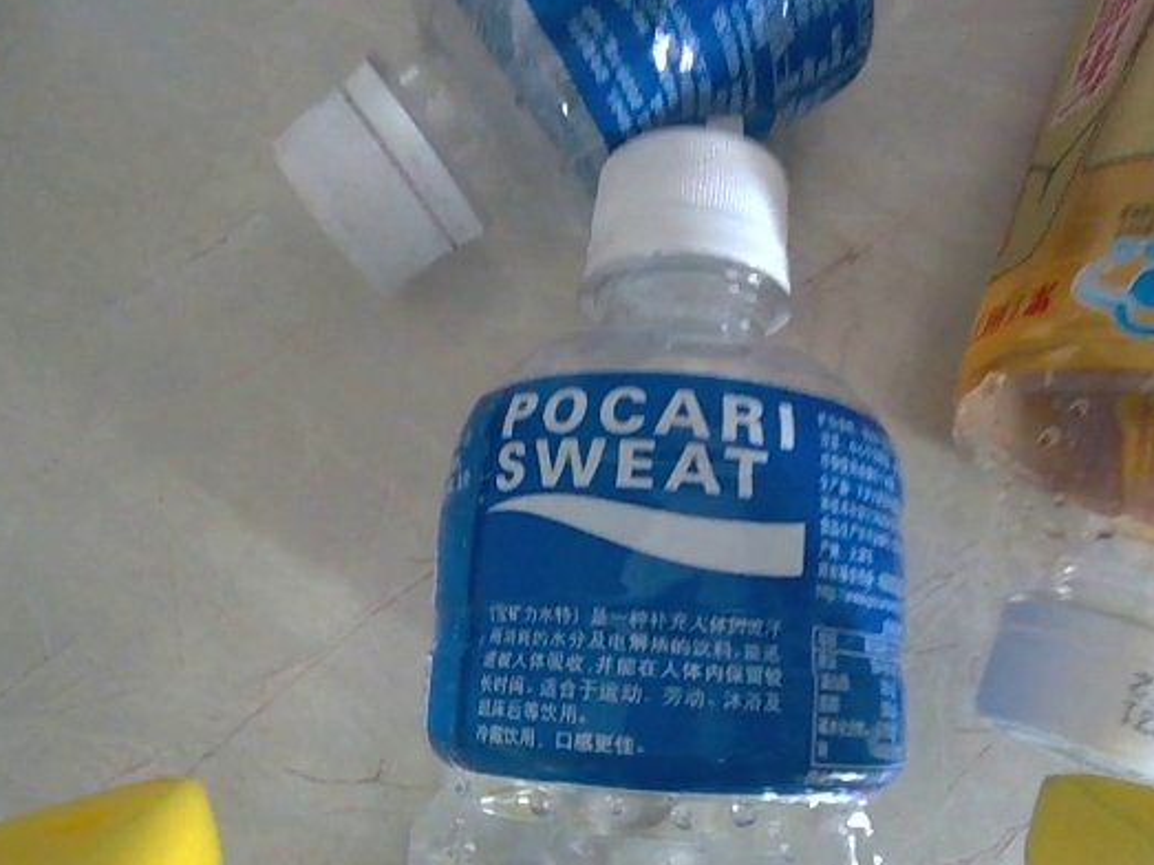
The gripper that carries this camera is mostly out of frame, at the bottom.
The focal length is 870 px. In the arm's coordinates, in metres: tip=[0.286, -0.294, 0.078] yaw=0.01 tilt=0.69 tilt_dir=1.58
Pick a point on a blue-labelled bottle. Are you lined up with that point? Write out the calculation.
Blue-labelled bottle: pixel (667, 720)
Where the gripper would land, going straight down: (621, 825)
Gap right in the image ≈ 0.005 m
Gap up in the image ≈ 0.011 m
Image right, in the arm's axes = (cos(yaw), sin(yaw)) = (cos(0.01), sin(0.01)) = (1.000, 0.010)
Image up, in the arm's axes = (-sin(yaw), cos(yaw)) = (-0.010, 1.000)
Move = gap right × image right + gap up × image up = 0.005 × (1.000, 0.010) + 0.011 × (-0.010, 1.000) = (0.005, 0.011) m
New position = tip + move = (0.286, -0.294) + (0.005, 0.011) = (0.291, -0.283) m
Distance to move = √(0.005² + 0.011²) = 0.012 m
Lined up (within 0.02 m)? 0.012 < 0.02, so yes
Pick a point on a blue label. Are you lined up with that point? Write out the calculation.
Blue label: pixel (667, 588)
Where the gripper would land, going straight down: (621, 825)
Gap right in the image ≈ 0.005 m
Gap up in the image ≈ 0.025 m
Image right, in the arm's axes = (cos(yaw), sin(yaw)) = (cos(0.01), sin(0.01)) = (1.000, 0.010)
Image up, in the arm's axes = (-sin(yaw), cos(yaw)) = (-0.010, 1.000)
Move = gap right × image right + gap up × image up = 0.005 × (1.000, 0.010) + 0.025 × (-0.010, 1.000) = (0.005, 0.025) m
New position = tip + move = (0.286, -0.294) + (0.005, 0.025) = (0.291, -0.269) m
Distance to move = √(0.005² + 0.025²) = 0.025 m
Lined up (within 0.02 m)? 0.025 ≥ 0.02, so no
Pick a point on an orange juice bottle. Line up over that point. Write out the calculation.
Orange juice bottle: pixel (1148, 374)
Where the gripper would land, going straight down: (621, 825)
Gap right in the image ≈ 0.064 m
Gap up in the image ≈ 0.050 m
Image right, in the arm's axes = (cos(yaw), sin(yaw)) = (cos(0.01), sin(0.01)) = (1.000, 0.010)
Image up, in the arm's axes = (-sin(yaw), cos(yaw)) = (-0.010, 1.000)
Move = gap right × image right + gap up × image up = 0.064 × (1.000, 0.010) + 0.050 × (-0.010, 1.000) = (0.064, 0.051) m
New position = tip + move = (0.286, -0.294) + (0.064, 0.051) = (0.350, -0.243) m
Distance to move = √(0.064² + 0.051²) = 0.082 m
Already lined up (within 0.02 m)? 0.082 ≥ 0.02, so no
